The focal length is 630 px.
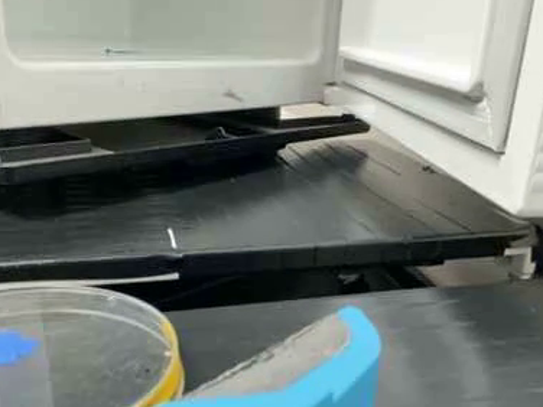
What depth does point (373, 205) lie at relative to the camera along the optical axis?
375 millimetres

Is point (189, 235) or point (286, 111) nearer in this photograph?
point (189, 235)

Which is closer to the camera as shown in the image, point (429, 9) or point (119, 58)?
point (429, 9)

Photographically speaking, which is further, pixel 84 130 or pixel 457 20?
pixel 84 130

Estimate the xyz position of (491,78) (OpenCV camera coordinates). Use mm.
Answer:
(86, -48, 252)

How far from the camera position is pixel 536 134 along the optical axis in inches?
9.04

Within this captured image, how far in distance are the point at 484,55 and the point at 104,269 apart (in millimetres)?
185

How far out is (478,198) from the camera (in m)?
0.389

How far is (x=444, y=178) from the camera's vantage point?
43.5 centimetres

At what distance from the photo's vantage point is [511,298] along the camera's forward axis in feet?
0.754

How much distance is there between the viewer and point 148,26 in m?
0.677

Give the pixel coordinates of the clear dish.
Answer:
(77, 391)

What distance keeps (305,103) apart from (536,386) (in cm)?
38.6

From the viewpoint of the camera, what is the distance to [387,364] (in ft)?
0.600

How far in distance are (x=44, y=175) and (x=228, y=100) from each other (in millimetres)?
177

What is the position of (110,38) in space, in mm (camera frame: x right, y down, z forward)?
(-171, -174, 686)

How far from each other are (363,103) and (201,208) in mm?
167

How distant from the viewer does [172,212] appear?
35.1 cm
